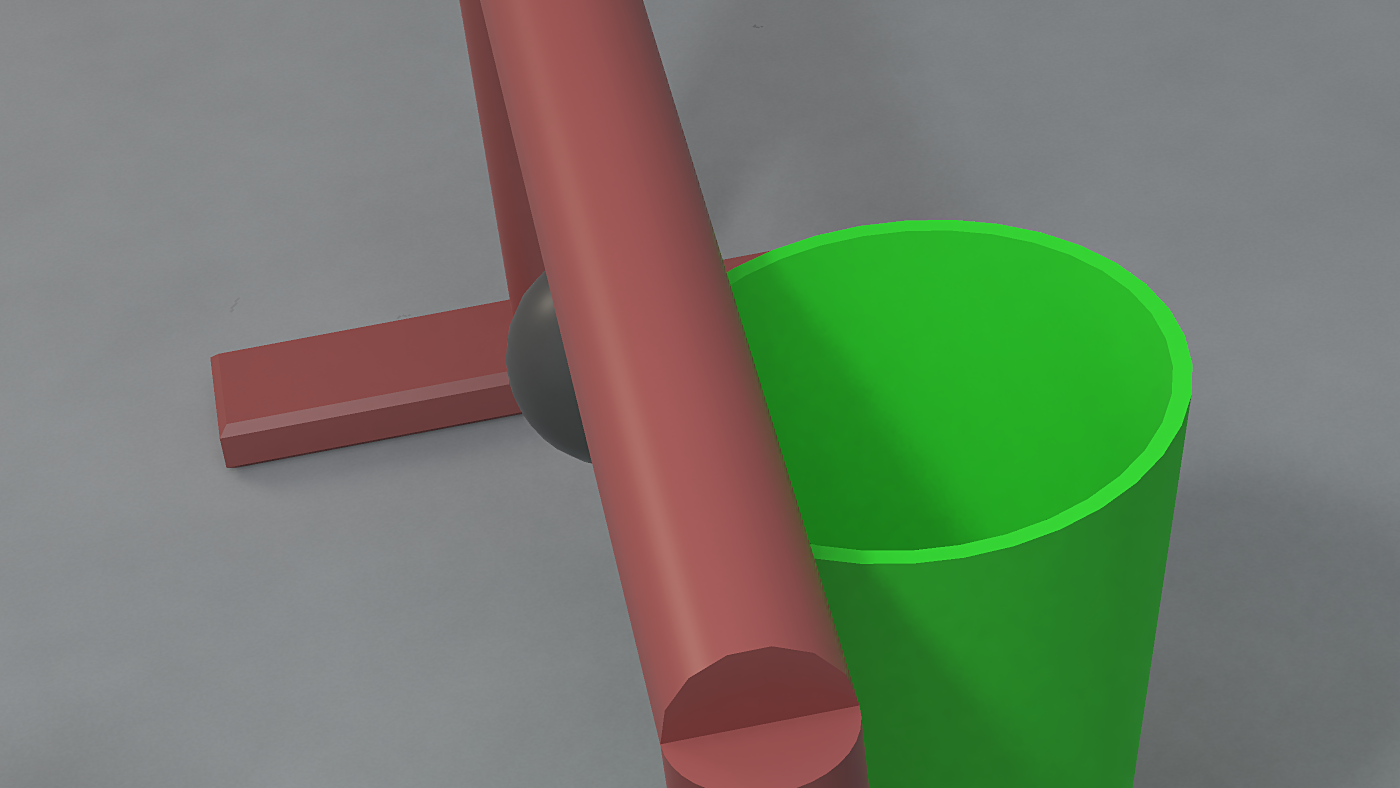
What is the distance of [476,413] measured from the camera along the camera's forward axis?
84.5cm

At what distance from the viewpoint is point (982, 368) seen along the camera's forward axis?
0.649 meters

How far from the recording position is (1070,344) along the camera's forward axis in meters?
0.637

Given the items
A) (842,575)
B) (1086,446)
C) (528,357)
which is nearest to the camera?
(842,575)

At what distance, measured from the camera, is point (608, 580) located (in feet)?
2.631

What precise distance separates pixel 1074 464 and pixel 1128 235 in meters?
0.238

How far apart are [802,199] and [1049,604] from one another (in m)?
0.327

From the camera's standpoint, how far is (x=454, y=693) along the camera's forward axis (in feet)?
2.557

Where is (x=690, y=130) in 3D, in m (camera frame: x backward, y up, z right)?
(-0.930, 0.063, -0.002)

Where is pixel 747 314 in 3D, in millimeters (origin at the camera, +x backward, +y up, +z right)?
(-637, 13, 8)

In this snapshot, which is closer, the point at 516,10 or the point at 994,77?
the point at 516,10

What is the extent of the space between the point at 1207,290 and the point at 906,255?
23.0 cm

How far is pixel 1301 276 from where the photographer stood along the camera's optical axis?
859 millimetres

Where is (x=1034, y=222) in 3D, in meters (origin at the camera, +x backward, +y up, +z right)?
(-0.886, 0.039, 0.076)

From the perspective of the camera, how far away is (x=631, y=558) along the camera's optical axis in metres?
0.542

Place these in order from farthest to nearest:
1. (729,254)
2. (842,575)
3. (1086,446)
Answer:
(729,254), (1086,446), (842,575)

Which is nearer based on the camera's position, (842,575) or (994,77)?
(842,575)

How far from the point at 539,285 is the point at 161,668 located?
147 millimetres

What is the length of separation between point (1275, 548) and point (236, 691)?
211 mm

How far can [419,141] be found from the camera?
93.9 centimetres

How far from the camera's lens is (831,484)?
25.94 inches

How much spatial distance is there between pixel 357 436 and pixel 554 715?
10.1 cm
